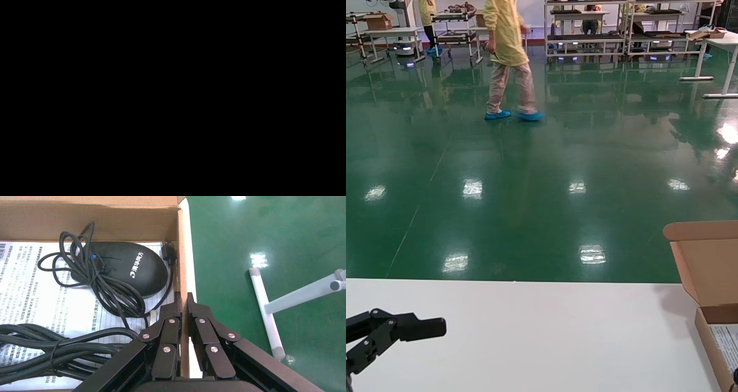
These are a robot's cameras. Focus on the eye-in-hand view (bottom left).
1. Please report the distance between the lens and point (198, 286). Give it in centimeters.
48.8 cm
